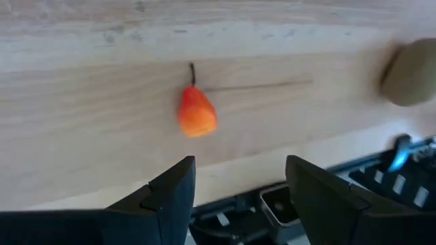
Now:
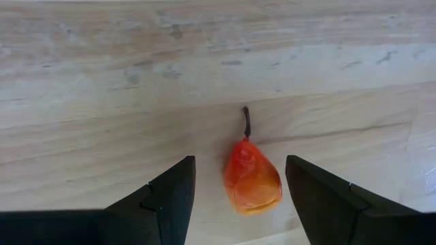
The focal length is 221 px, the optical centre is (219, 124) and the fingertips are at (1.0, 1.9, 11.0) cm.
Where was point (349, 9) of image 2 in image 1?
out of view
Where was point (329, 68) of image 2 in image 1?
[249, 39]
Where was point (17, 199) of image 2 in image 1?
[18, 128]
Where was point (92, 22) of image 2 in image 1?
out of view
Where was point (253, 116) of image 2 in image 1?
[197, 71]
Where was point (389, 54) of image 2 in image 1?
[292, 30]
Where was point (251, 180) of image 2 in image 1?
[197, 115]
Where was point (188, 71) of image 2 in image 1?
[149, 35]
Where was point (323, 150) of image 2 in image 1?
[251, 99]
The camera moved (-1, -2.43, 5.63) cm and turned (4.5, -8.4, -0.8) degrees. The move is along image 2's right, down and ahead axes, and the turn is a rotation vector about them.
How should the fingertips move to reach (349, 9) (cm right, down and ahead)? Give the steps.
In image 1: out of view, so can't triangulate
Depth ≈ 11.9 cm
Right of the camera = (x − centre x) × depth ÷ focal length = (349 − 219) × 11.9 ÷ 221 = 7.0 cm
Down from the camera = (y − centre y) × depth ÷ focal length = (9 − 124) × 11.9 ÷ 221 = -6.2 cm
From the fingertips = (right, down, depth) − fingertips = (7.0, -6.2, 11.9) − (1.0, 1.9, 11.0) = (6.0, -8.1, 0.9) cm
Between the fingers? no
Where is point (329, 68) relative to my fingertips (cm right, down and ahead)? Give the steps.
In image 1: (249, 39)
Lens distortion: small
With the camera's turn undone = (249, 39) rotated by (-4.5, 8.4, 0.8) degrees = (283, 57)
Disparity in x = 283 − 329 = -46 px
Pixels from centre = 283 − 219 = 64 px
Depth = (focal length × move right − pixels from centre × move ahead) ÷ disparity = (221 × (-1) − 64 × 5.63) ÷ (-46) = (-221 − 360.32) ÷ (-46) = -581.32 ÷ (-46) = 12.6 cm
Right of the camera = (x − centre x) × depth ÷ focal length = (329 − 219) × 12.6 ÷ 221 = 6.3 cm
Down from the camera = (y − centre y) × depth ÷ focal length = (68 − 124) × 12.6 ÷ 221 = -3.2 cm
From the fingertips = (right, down, depth) − fingertips = (6.3, -3.2, 12.6) − (1.0, 1.9, 11.0) = (5.3, -5.1, 1.6) cm
Between the fingers? no
